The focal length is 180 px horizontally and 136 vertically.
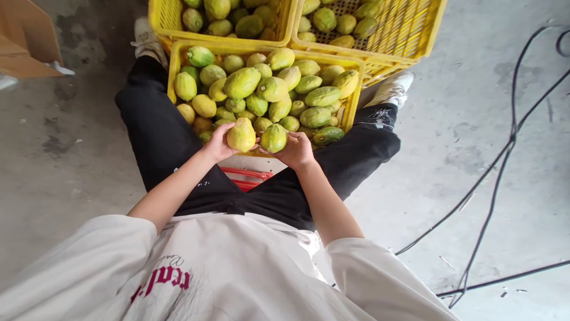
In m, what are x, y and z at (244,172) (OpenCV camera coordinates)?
(-0.145, 0.059, 0.639)

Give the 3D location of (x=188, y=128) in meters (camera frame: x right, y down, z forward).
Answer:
(-0.234, -0.106, 0.408)

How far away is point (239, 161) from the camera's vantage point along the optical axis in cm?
71.2

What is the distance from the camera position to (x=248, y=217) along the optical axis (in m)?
0.262

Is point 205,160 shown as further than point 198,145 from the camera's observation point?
No

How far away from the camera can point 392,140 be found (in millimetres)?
468

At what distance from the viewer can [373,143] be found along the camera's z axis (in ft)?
1.528

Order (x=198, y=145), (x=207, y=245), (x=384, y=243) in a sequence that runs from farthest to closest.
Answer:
(x=384, y=243), (x=198, y=145), (x=207, y=245)

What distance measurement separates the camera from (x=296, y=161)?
41.8 centimetres

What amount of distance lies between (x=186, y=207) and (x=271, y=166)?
18.78 inches

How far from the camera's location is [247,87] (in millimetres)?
404

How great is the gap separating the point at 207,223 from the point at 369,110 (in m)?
0.693

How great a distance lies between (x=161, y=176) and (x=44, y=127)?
2.504 ft

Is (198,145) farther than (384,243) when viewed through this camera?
No

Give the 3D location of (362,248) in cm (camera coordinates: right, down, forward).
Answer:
(10.8, 16.8, 28.0)

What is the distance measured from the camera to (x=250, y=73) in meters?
0.395

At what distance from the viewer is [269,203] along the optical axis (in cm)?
33.3

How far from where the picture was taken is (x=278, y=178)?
0.430m

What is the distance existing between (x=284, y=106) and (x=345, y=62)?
0.684ft

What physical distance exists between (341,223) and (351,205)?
1.955ft

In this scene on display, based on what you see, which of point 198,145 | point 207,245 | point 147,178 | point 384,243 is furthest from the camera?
point 384,243

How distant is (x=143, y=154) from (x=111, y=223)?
0.202m

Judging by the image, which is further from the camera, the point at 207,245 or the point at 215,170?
the point at 215,170
